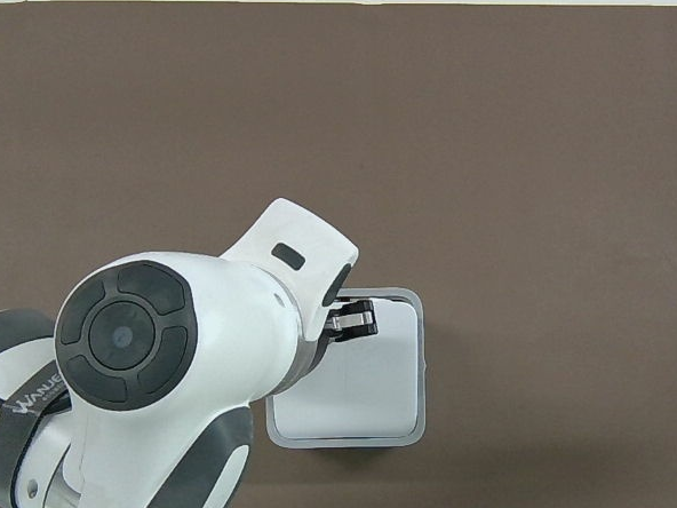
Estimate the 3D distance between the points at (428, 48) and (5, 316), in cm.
61.2
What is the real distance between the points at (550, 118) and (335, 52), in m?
0.26
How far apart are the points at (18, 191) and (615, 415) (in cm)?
70.4
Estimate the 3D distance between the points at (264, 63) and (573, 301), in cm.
43.7
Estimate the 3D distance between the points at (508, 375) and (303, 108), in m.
0.38
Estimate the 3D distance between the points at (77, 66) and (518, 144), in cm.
50.7
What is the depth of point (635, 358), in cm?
85.2
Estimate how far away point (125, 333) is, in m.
0.37
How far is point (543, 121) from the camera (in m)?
0.88
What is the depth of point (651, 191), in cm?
87.7
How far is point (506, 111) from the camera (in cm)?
88.6
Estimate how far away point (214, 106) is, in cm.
88.7
